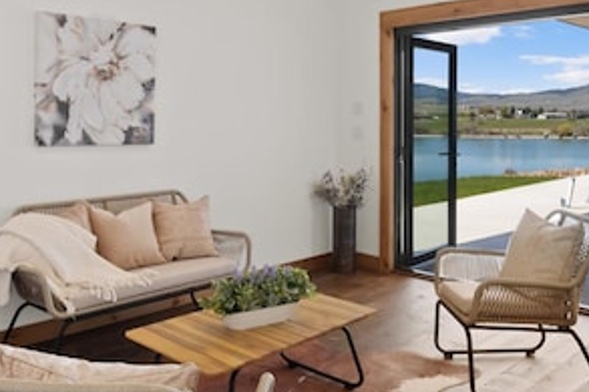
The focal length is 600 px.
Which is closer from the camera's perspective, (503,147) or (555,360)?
(555,360)

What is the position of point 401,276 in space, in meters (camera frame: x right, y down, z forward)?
(0.95, 0.69, 5.41)

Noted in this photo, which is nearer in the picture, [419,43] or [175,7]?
[175,7]

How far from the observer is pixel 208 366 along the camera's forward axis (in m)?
2.45

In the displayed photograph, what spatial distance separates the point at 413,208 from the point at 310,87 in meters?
1.47

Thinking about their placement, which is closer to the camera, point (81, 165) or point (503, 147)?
point (81, 165)

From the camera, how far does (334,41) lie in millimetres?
5627

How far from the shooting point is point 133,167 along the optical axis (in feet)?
14.0

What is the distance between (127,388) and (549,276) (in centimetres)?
241

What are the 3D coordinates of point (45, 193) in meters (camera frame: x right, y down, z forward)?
(-1.56, -0.03, 3.84)

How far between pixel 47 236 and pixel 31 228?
0.11 metres

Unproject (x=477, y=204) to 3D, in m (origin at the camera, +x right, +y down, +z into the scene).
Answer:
(2.83, 0.09, 9.28)

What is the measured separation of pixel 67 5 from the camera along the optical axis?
378 centimetres

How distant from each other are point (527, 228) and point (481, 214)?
5.43m

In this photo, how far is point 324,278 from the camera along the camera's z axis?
5419 millimetres

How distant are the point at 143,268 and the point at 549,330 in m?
2.42

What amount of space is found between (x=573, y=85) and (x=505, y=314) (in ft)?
20.0

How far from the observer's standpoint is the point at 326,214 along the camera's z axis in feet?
18.7

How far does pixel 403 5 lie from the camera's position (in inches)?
201

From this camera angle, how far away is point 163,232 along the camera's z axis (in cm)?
401

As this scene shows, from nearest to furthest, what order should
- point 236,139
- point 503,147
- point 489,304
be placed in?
point 489,304 → point 236,139 → point 503,147

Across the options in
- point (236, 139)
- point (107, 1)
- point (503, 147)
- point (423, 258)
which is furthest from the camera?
point (503, 147)

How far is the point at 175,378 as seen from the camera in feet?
4.86
